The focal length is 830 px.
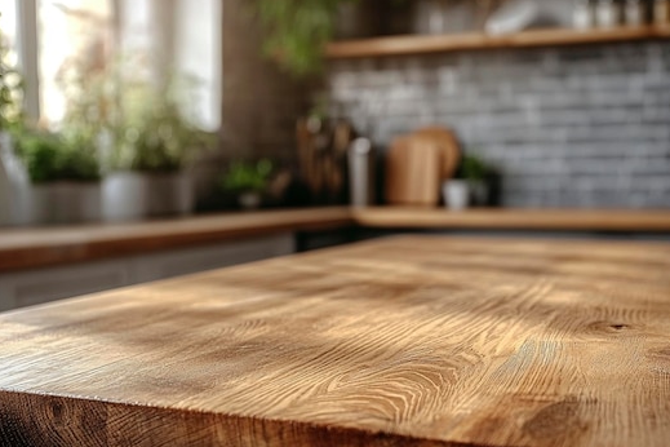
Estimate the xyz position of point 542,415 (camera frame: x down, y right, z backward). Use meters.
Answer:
(0.15, 0.16, -0.62)

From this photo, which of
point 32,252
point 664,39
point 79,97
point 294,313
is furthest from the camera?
point 664,39

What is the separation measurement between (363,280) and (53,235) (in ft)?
4.05

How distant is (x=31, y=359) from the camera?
839 mm

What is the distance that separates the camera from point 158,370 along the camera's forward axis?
79 centimetres

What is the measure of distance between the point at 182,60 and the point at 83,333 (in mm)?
3062

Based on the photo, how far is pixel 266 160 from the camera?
13.8 feet

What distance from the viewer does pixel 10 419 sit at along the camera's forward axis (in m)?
0.72

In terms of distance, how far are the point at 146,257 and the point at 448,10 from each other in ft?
7.79

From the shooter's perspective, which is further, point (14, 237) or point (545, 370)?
point (14, 237)

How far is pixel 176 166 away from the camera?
11.1 feet

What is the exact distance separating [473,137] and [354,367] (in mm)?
3478

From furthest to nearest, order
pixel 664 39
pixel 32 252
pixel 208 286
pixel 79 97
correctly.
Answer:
1. pixel 664 39
2. pixel 79 97
3. pixel 32 252
4. pixel 208 286

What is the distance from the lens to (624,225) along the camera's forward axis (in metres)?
3.12

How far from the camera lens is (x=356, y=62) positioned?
4.39 meters

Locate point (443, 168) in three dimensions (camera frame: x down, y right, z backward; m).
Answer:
(-0.27, 0.54, -4.12)

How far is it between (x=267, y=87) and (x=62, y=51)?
4.09 ft

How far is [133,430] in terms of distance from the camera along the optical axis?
26.6 inches

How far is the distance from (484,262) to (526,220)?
162cm

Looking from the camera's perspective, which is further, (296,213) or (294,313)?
(296,213)

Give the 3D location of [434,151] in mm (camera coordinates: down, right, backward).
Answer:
(-356, 494, -4108)

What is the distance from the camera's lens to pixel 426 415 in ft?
2.07

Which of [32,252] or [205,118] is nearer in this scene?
[32,252]
